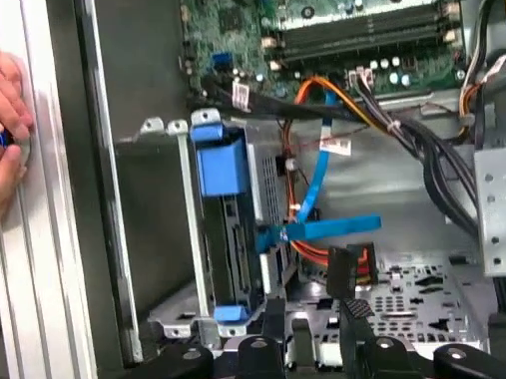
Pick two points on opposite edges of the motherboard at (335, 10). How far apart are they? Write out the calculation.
Physical size ≈ 24.3 cm
Endpoints: (182, 10), (460, 10)
Size in pixels = 460 - 182 = 278 px
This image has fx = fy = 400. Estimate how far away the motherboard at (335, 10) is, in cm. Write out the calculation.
Depth = focal length × physical size / size in pixels = 400 × 24.3 / 278 = 35.0 cm
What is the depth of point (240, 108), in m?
0.302
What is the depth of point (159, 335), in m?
0.233
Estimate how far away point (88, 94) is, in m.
0.225
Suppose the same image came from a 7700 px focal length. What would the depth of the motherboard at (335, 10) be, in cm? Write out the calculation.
Depth = focal length × physical size / size in pixels = 7700 × 24.3 / 278 = 673.1 cm
